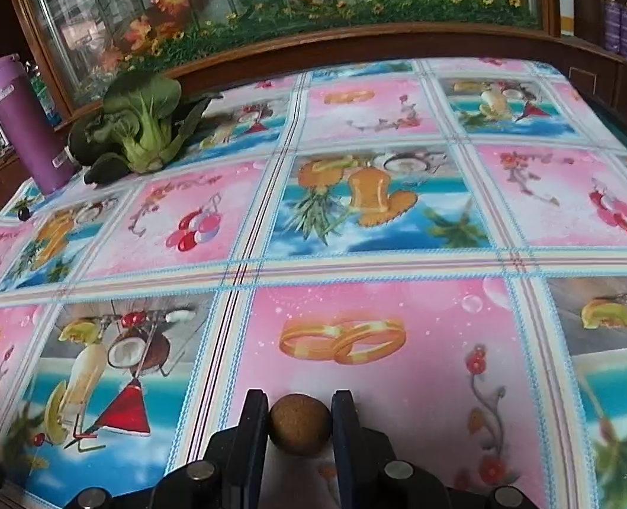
- Depth to the spot at <210, 238>, please. Report lengths in meters.
- 0.225 meters.
- In the actual world, the spot at <210, 238> is how far from the spot at <306, 5> (meters)?
- 1.113 meters.
- Estimate the distance that separates the spot at <533, 431> and the spot at <52, 280>. Report lengths in meters.
- 0.323 meters.
- What depth does the camera see the spot at <19, 482> at (meters)?
- 0.112 meters.
- Does the spot at <306, 5> fall at a range of less than 0.4 meters from the camera?
- Nope.
- the depth at the spot at <185, 438> (meters)?
- 0.127 meters.
- The spot at <533, 431> vs the spot at <52, 280>: is the first one farther from the camera?
- Nope.
- What's the distance between the spot at <185, 438> and the spot at <80, 298> (meters)?
- 0.142 meters.
